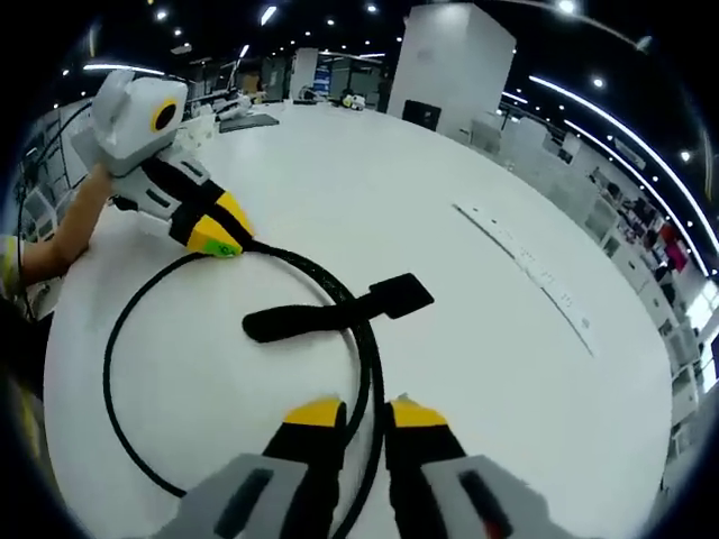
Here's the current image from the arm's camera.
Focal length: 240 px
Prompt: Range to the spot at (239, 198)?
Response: ~25.1 centimeters

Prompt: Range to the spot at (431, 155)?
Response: ~53.6 centimeters

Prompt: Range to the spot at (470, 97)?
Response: ~194.0 centimeters

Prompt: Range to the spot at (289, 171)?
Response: ~32.1 centimeters

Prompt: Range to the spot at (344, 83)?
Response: ~415.1 centimeters

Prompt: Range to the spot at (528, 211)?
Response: ~42.3 centimeters

